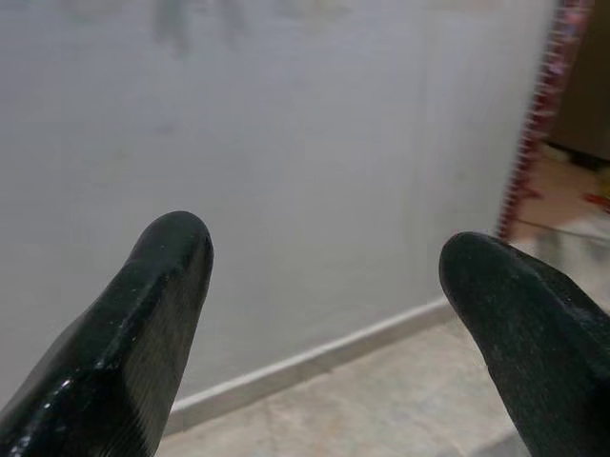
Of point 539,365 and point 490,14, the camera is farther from point 490,14.
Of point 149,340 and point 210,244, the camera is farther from point 210,244.
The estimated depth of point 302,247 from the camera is 807 millimetres.
